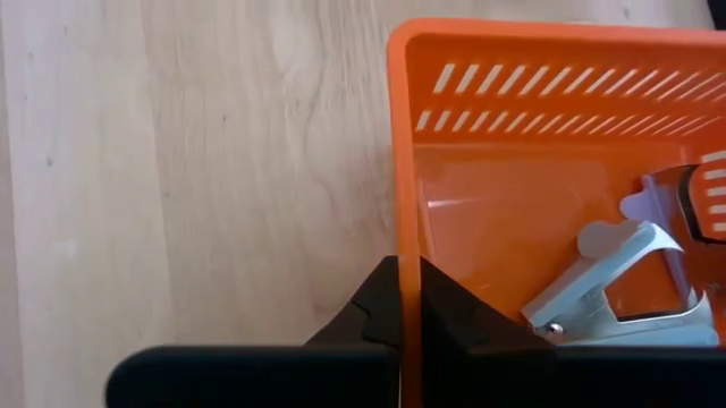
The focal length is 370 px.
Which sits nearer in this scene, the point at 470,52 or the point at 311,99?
the point at 470,52

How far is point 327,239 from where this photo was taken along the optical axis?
123 mm

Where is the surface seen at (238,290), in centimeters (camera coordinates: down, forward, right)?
(2.7, 11.8, -4.0)

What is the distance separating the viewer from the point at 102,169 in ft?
0.373

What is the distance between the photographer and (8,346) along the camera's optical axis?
10.6 cm

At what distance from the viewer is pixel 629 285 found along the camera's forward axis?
0.151 m

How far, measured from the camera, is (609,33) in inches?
3.82

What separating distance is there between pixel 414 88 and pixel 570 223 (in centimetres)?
9.1

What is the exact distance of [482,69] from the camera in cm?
10.7

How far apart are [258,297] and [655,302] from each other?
0.160 metres

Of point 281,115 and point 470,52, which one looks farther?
point 281,115

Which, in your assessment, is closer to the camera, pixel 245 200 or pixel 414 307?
pixel 414 307

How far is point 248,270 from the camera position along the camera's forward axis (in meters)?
0.119

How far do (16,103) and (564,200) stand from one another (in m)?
0.197

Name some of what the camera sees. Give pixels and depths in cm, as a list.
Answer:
- silver metal staple remover (588,315): 13.5 cm
- orange slotted plastic basket (545,170): 15.3 cm

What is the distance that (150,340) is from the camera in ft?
0.370

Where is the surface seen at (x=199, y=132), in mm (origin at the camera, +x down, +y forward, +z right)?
(-24, 119, -54)

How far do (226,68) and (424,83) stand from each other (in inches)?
2.61
